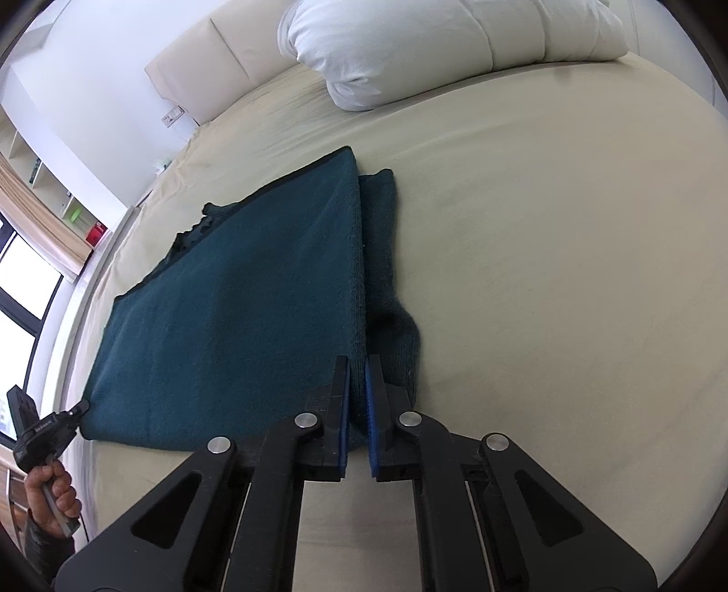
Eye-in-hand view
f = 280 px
How far does the spot at pixel 554,338 sit from the spot at pixel 209,92?
[A] 10.631 metres [B] 3.224 metres [C] 5.855 metres [D] 1.776 metres
D

Ranking the spot at pixel 209,92 and the spot at pixel 296,380 by distance from the camera, which comes out farther?
[A] the spot at pixel 209,92 [B] the spot at pixel 296,380
A

Estimate the camera's range to the spot at pixel 266,466.
[A] 0.056 metres [B] 0.098 metres
A

The spot at pixel 554,338 is how far from the camera?
[A] 0.118 metres [B] 0.084 metres
A

Next: depth of the spot at pixel 299,194 minus depth of the spot at pixel 390,228.
[A] 0.118 metres [B] 0.407 metres [C] 0.219 metres [D] 0.064 metres
D

